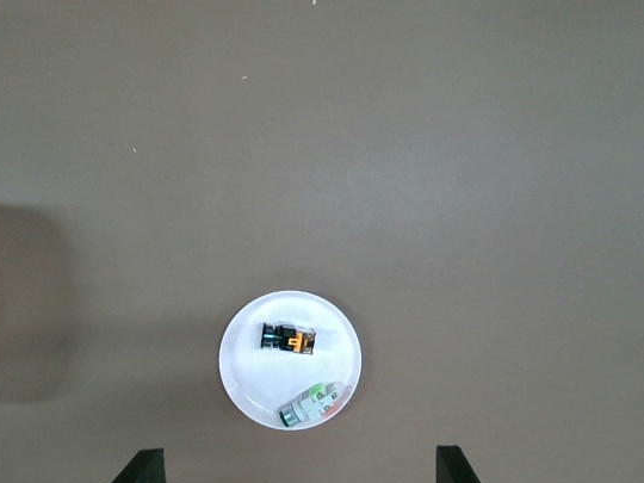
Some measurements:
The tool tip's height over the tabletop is 18 inches.
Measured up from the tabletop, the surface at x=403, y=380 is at 0 inches.
